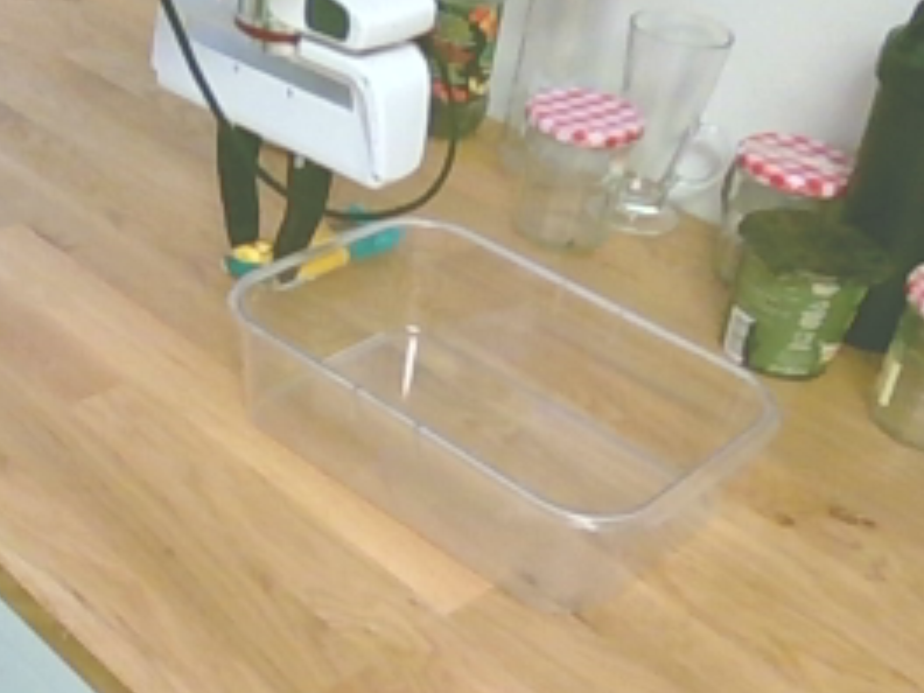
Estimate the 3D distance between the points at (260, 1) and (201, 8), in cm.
8.1
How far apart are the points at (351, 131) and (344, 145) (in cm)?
1.0
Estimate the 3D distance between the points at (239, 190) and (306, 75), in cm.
10.8
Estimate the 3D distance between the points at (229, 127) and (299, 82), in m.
0.078
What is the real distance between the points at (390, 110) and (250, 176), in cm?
14.8
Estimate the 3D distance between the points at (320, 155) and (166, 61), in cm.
13.7
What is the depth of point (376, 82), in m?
0.741
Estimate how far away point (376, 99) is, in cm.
74.5
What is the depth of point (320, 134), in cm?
79.2
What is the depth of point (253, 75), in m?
0.812
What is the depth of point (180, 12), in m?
0.836
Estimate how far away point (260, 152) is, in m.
0.870
